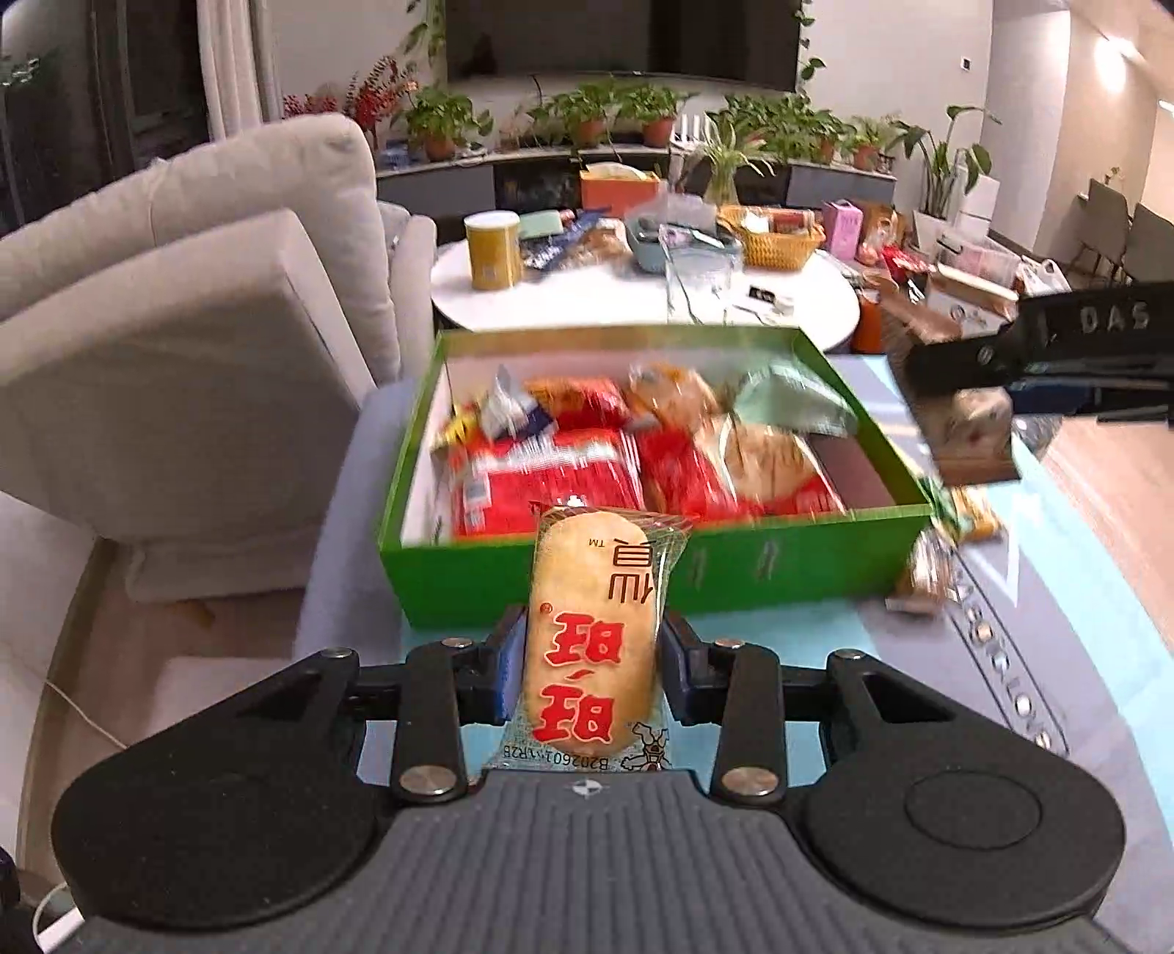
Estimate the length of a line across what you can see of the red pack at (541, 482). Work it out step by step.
Physical size ≈ 10.2 cm
Endpoints: (452, 496), (637, 468)
Apparent size = √((637 - 452)² + (496 - 468)²) = 187 px
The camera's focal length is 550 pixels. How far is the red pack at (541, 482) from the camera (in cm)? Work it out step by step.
Depth = focal length × physical size / apparent size = 550 × 10.2 / 187 = 30.0 cm
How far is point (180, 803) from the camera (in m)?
0.044
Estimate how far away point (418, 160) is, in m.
1.894
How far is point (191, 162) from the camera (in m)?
0.321
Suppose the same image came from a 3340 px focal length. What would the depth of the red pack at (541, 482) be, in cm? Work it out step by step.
Depth = focal length × physical size / apparent size = 3340 × 10.2 / 187 = 182.2 cm
